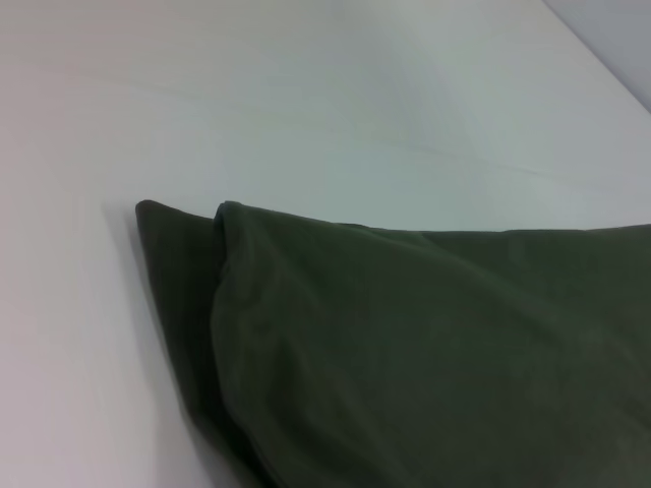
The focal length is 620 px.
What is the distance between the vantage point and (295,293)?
0.300 meters

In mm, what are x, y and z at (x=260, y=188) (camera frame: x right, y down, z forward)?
(-34, -35, 363)

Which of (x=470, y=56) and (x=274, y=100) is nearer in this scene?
(x=274, y=100)

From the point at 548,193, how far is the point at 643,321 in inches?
5.82

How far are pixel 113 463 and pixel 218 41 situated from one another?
332 mm

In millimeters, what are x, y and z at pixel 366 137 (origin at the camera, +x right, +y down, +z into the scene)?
(36, -84, 470)

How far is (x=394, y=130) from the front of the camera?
0.500 meters

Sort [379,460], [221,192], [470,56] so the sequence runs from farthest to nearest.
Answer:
1. [470,56]
2. [221,192]
3. [379,460]

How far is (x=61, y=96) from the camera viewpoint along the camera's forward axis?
333mm

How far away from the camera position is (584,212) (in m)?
0.576

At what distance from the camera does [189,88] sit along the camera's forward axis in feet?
1.305

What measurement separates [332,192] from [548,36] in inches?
29.74

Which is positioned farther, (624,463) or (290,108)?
(290,108)

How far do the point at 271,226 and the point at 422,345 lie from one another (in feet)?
0.336

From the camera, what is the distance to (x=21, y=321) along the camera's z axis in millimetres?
235

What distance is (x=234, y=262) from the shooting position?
292 mm

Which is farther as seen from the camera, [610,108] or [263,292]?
[610,108]

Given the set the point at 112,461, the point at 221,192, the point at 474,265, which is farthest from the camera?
the point at 474,265

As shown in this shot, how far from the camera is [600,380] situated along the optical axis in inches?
15.39

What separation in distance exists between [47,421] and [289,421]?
0.296 ft

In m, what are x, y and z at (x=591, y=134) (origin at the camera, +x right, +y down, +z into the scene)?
(0.327, -0.137, 0.752)

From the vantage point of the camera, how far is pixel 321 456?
0.820 ft

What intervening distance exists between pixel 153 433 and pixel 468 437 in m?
0.152
